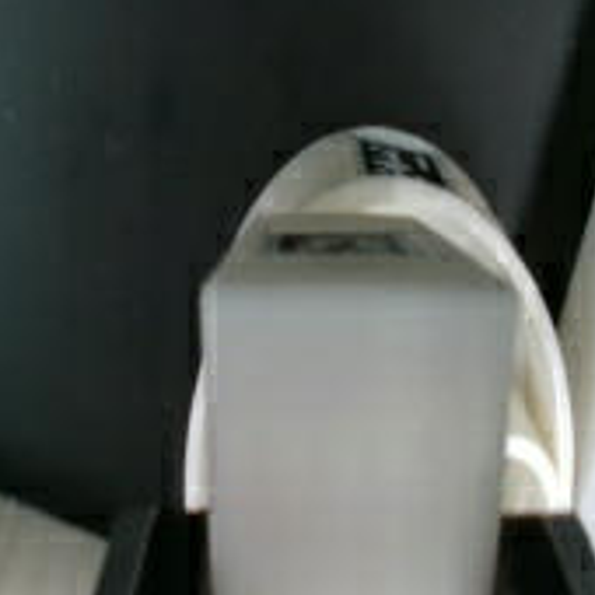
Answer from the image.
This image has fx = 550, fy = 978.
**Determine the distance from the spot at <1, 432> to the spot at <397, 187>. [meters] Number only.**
0.130

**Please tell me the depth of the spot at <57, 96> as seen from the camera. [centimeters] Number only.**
15.2

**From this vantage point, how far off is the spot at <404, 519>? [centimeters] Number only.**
7.3

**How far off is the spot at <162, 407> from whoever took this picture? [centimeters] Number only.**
17.4

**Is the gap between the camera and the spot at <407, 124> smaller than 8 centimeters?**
No.

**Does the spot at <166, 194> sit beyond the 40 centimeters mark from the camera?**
No.

